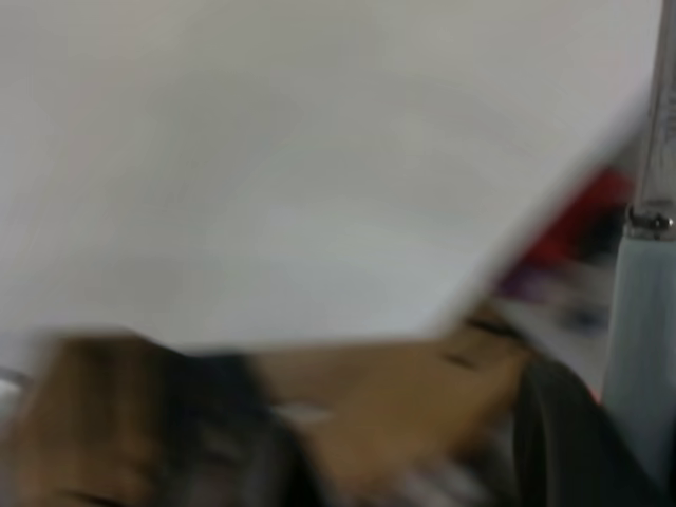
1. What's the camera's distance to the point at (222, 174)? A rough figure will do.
39 cm.
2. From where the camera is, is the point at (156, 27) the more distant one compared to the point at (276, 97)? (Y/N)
N.
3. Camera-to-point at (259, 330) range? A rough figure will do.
52 cm.
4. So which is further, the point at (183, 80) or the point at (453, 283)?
The point at (453, 283).
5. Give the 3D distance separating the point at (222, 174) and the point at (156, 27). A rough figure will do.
10 cm.
